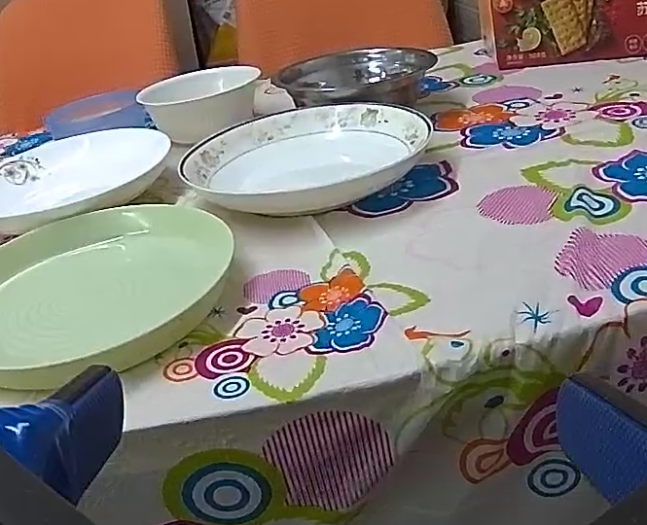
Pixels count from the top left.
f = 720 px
Q1. Looking at this photo, is pixel x=632, y=50 farther from the camera than pixel x=606, y=462? Yes or no?
A1. Yes

Q2. Distance from pixel x=412, y=14 to pixel x=599, y=262? I need it in meters. Roughly is fine. Answer in a sentence.
A2. As the crow flies, pixel x=599, y=262 to pixel x=412, y=14 is 0.98 meters.

Q3. how far is it pixel x=497, y=60 to pixel x=65, y=161
I need it in meters. Roughly is fine. Answer in a sentence.
A3. The distance separating pixel x=497, y=60 and pixel x=65, y=161 is roughly 0.44 meters.

Q4. Does pixel x=412, y=14 lie beyond 3 meters of the camera? Yes or no?
A4. No

Q5. Distance from pixel x=204, y=276 to pixel x=632, y=50? I need it in meters. Roughly is fine. Answer in a sentence.
A5. Pixel x=632, y=50 and pixel x=204, y=276 are 0.53 meters apart.

